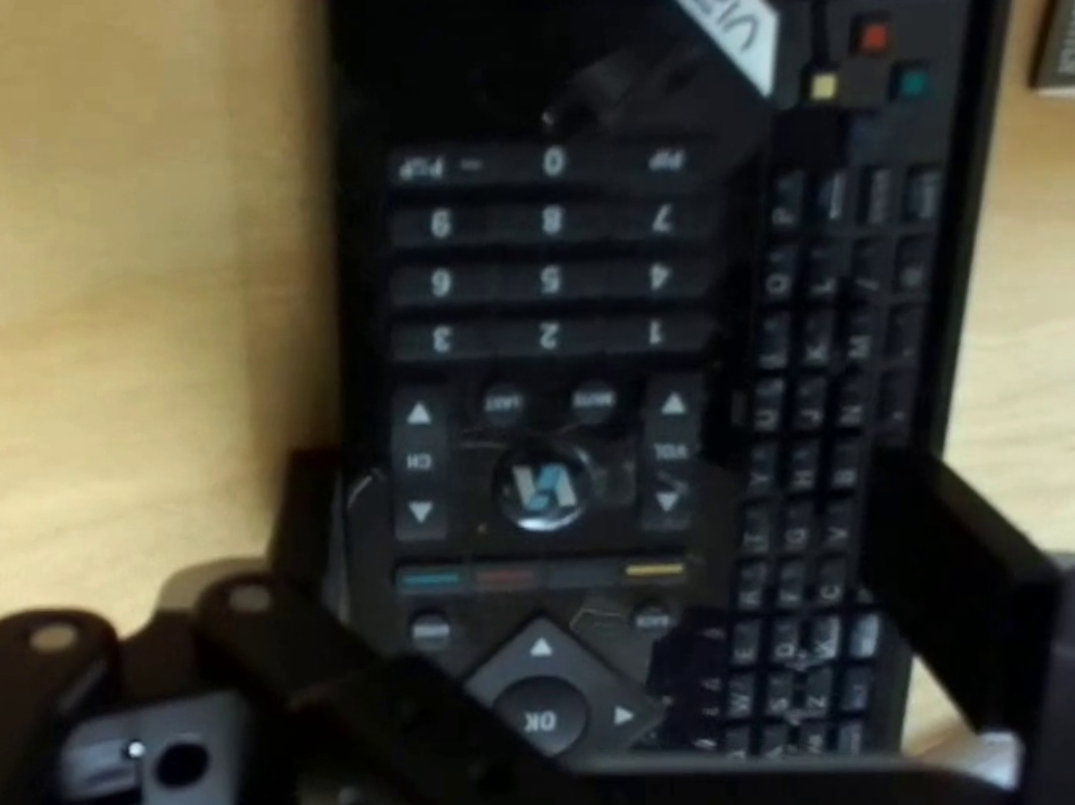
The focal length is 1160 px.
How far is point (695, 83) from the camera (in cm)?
14.0
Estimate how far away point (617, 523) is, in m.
0.156
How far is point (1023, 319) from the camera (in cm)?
22.0
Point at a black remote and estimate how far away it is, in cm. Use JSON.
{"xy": [663, 102], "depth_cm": 14.0}
